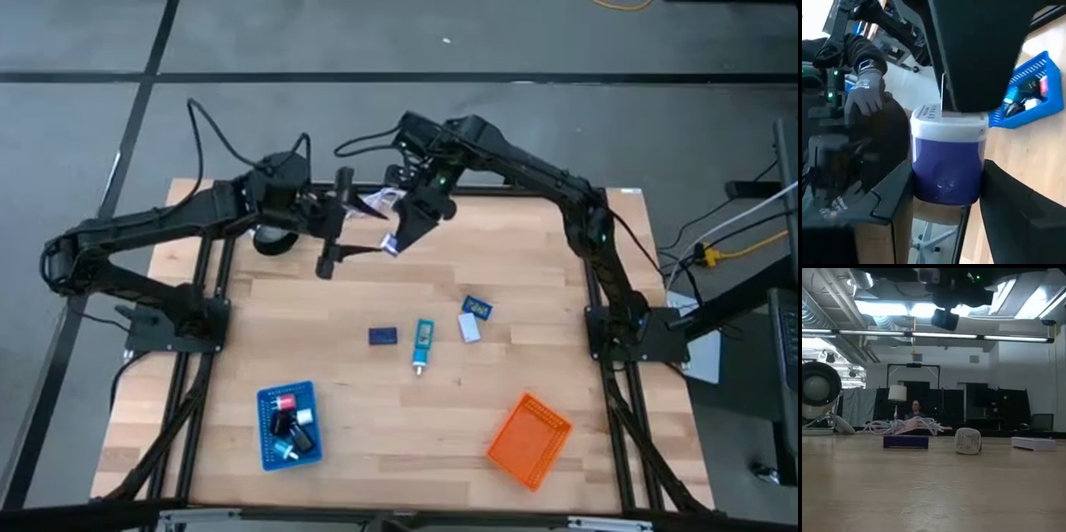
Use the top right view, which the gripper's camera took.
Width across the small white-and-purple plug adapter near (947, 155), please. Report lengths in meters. 0.026 m
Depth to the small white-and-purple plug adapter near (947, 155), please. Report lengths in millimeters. 84 mm
